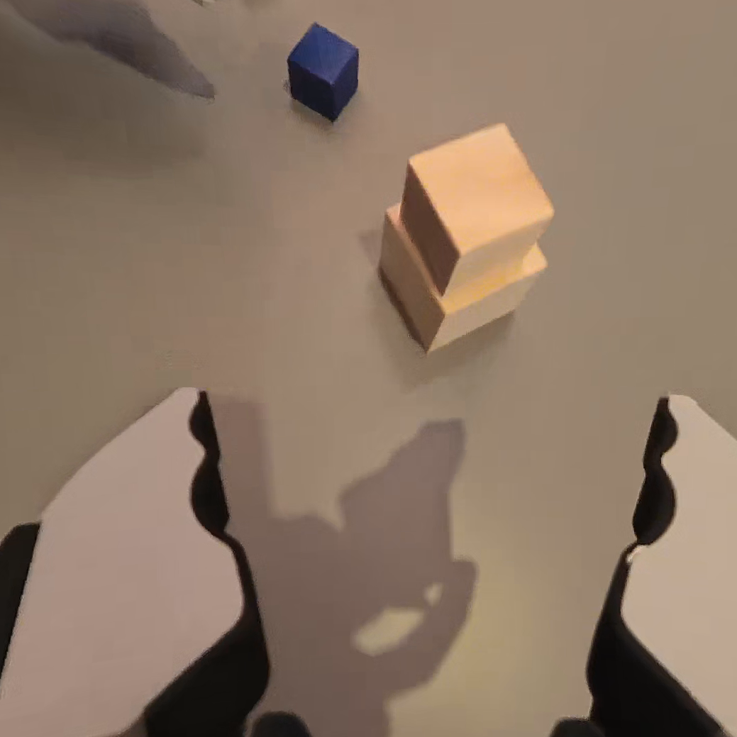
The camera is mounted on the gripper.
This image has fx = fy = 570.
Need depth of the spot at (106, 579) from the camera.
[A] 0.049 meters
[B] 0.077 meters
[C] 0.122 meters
[B]

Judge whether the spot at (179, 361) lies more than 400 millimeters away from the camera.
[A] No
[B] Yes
[A]

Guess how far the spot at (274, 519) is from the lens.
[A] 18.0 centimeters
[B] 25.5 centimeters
[B]

